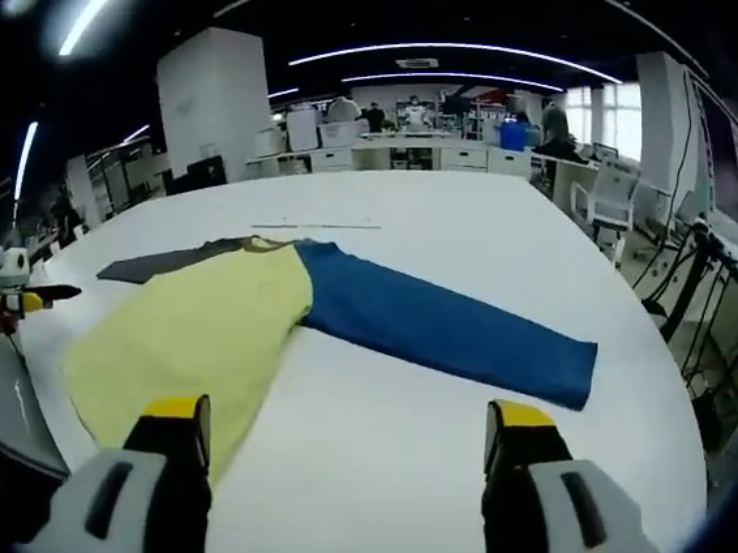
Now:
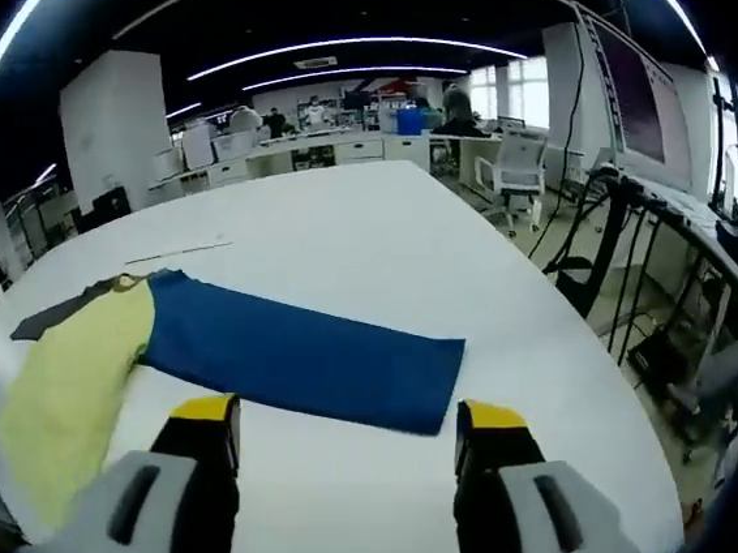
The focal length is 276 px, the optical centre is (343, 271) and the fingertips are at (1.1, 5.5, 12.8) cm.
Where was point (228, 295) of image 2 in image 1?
[387, 272]
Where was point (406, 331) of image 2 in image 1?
[549, 328]
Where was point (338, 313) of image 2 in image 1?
[488, 302]
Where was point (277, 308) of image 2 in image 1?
[435, 290]
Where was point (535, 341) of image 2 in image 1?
[634, 364]
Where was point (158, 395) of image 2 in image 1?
[328, 360]
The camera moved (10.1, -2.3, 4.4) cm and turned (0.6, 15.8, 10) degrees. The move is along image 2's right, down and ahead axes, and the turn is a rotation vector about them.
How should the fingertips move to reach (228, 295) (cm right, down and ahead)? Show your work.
Same point in image 1: (387, 272)
Lens distortion: too large to triangulate
Depth by eye ≈ 31.5 cm
Right of the camera ≈ -14.0 cm
Down from the camera ≈ 2.9 cm
Offset = (right, down, depth) - fingertips = (-14.0, 2.9, 31.5) - (1.1, 5.5, 12.8) = (-15.1, -2.6, 18.7) cm
If I closed now, would that point be between the fingertips? no
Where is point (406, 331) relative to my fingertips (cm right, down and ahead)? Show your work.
Same point in image 1: (549, 328)
Lens distortion: too large to triangulate
Depth by eye ≈ 23.8 cm
Right of the camera ≈ 5.5 cm
Down from the camera ≈ 5.4 cm
Offset = (right, down, depth) - fingertips = (5.5, 5.4, 23.8) - (1.1, 5.5, 12.8) = (4.4, -0.1, 11.0) cm
If I closed now, would that point be between the fingertips? no
